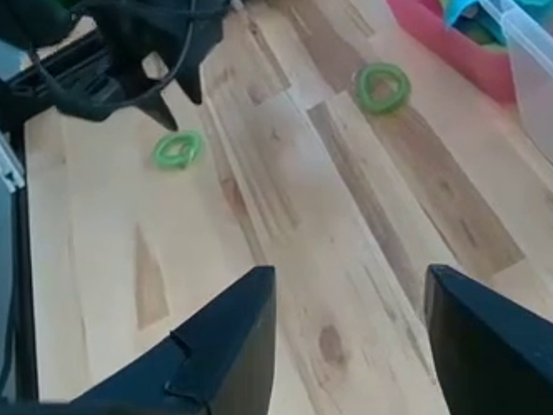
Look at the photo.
Work out how far point (87, 67) is from the camera's viewpoint. [mm] A rough figure will do. Return JSON.
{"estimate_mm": 690}

Of point (7, 172) and point (415, 5), which has the smaller depth? Return JSON.
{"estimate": "point (415, 5)"}

Please determine how far apart point (87, 67) and point (415, 5) are. [mm] A rough figure will do. Return JSON.
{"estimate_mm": 427}

Compare point (19, 367) with point (408, 405): which one is closer to the camera? Return JSON.
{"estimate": "point (408, 405)"}

Say the depth of point (179, 29). [mm] A rough figure will do. Return JSON.
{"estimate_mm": 407}

Point (7, 172) and point (408, 405): distance, in mm? A rough figure will do. Return JSON.
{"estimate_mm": 511}

How far away does point (277, 264) sit from the point where this was shot, in mm? A rough figure will do. Return JSON.
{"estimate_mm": 450}

